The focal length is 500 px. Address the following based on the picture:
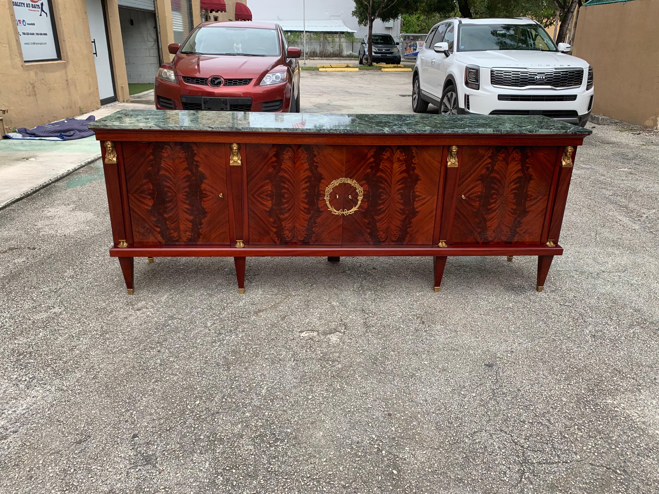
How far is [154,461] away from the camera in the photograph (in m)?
2.25

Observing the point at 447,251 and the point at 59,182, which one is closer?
the point at 447,251

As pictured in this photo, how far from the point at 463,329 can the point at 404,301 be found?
524 millimetres

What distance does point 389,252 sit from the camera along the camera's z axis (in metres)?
3.72

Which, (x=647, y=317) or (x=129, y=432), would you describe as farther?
(x=647, y=317)

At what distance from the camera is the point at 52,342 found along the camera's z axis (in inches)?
123

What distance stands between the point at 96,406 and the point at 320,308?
1.59 m

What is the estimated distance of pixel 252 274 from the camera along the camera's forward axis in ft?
13.7

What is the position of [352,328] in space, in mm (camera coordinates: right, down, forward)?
(151, 546, 3381)

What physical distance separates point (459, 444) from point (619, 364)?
4.35 ft

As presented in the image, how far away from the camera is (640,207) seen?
19.2 ft

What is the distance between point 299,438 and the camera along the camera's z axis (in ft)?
7.90

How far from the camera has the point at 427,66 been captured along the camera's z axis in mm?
10727

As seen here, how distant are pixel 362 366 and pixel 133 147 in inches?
81.9

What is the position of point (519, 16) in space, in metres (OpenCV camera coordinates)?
(6.97, -8.46, 18.45)

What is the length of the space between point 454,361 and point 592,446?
2.80 ft

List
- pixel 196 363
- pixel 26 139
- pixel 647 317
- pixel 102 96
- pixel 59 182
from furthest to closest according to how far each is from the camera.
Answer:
pixel 102 96, pixel 26 139, pixel 59 182, pixel 647 317, pixel 196 363

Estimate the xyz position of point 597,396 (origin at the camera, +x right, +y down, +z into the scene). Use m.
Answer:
(1.46, 0.81, 2.75)

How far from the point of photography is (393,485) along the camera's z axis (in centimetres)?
216

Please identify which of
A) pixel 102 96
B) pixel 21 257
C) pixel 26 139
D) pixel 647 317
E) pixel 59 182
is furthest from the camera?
pixel 102 96

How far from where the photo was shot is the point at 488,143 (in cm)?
347

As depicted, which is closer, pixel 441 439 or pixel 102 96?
pixel 441 439

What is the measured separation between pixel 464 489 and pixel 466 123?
247 cm
